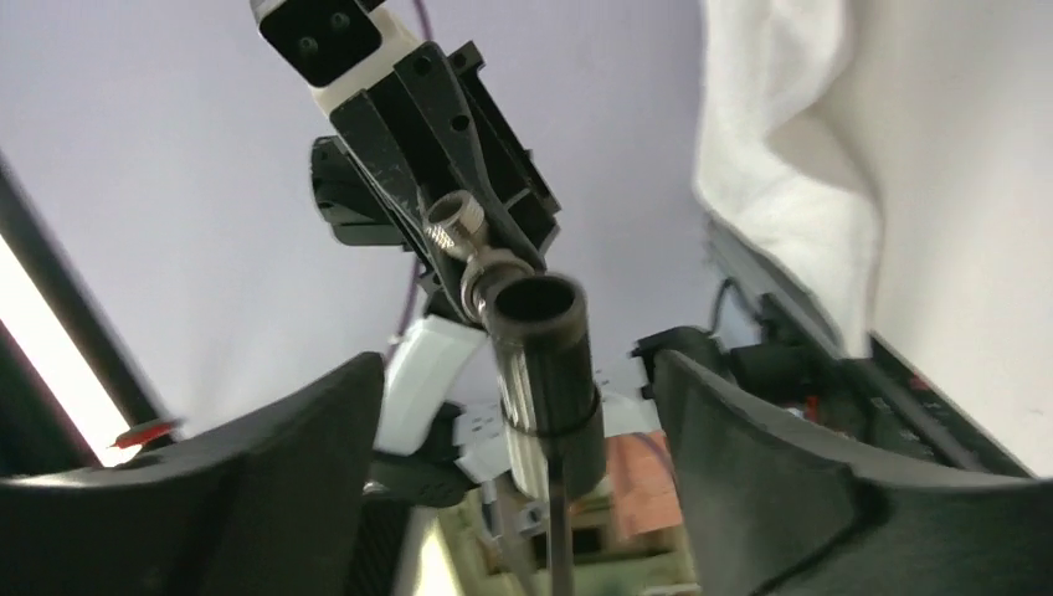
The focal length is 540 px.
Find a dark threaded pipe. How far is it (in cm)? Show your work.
Location: (535, 304)
Edge pixels: (530, 276), (556, 460)
Size in the image = √((556 − 530)² + (460 − 276)²) = 186 px
Real size ≈ 4.9 cm
Distance = focal length × real size ÷ size in the image = 540 × 4.9 ÷ 186 = 14.2 cm
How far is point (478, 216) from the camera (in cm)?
18.5
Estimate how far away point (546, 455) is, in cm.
14.2
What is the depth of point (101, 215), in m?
0.744
